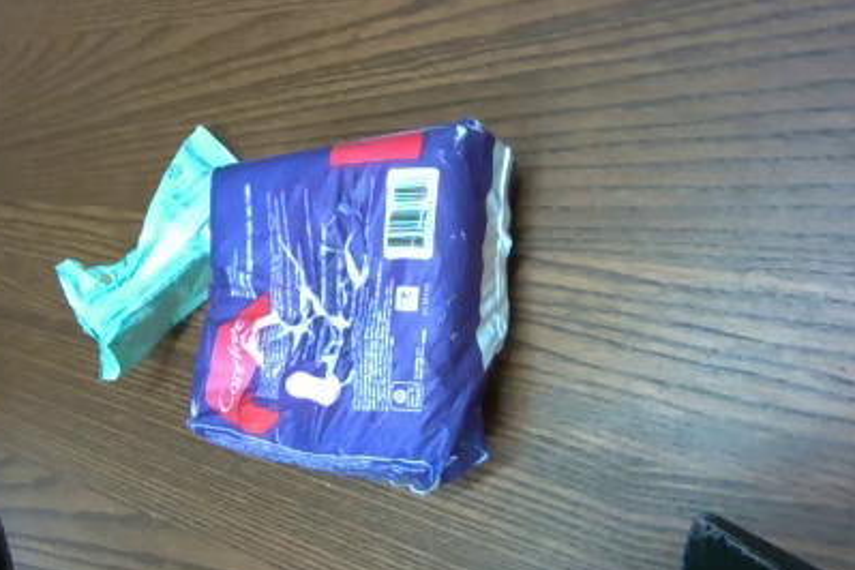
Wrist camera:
Would swinging the camera left bring the green packet at pixel (x=136, y=296) closer to the middle of the image? -> yes
Does a tool sliding straight from the green packet at pixel (x=136, y=296) to the purple pack move toward the image's right edge? -> yes
